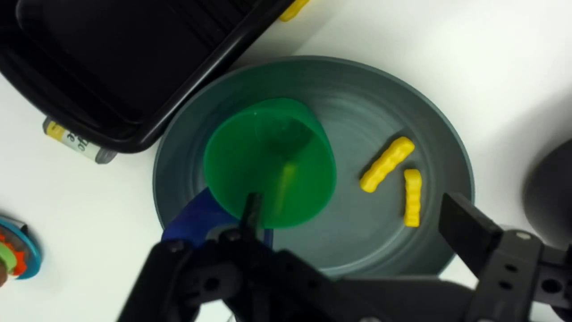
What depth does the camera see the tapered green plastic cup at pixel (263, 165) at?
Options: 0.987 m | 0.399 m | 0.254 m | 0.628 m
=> 0.254 m
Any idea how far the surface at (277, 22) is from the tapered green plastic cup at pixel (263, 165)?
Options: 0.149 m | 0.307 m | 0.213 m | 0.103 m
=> 0.103 m
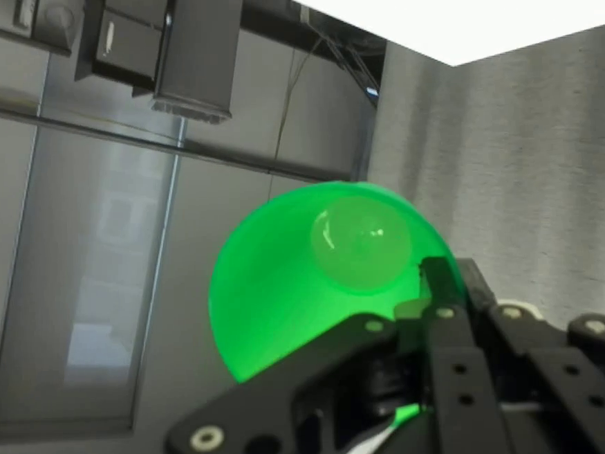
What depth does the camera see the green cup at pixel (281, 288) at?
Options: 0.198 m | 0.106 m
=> 0.198 m
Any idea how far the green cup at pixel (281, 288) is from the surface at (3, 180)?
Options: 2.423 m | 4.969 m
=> 2.423 m
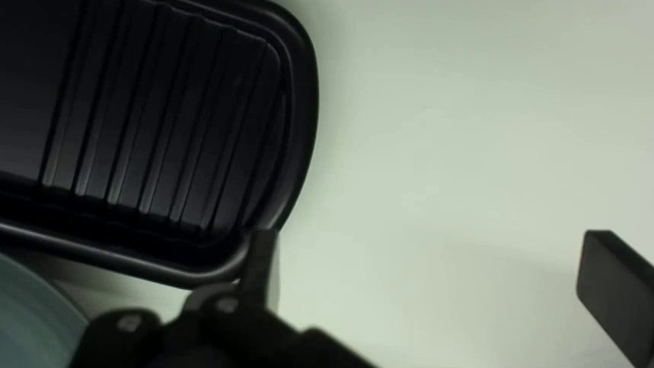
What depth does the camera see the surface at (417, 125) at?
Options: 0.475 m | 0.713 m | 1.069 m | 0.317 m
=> 0.317 m
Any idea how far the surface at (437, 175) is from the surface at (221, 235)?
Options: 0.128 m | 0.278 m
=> 0.128 m
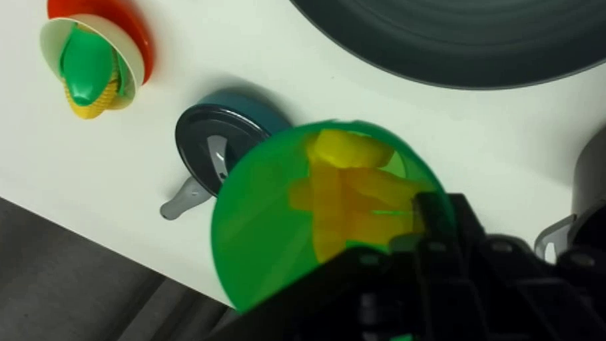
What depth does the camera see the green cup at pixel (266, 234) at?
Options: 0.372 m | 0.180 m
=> 0.180 m
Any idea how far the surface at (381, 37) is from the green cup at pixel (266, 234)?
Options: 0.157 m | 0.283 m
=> 0.157 m
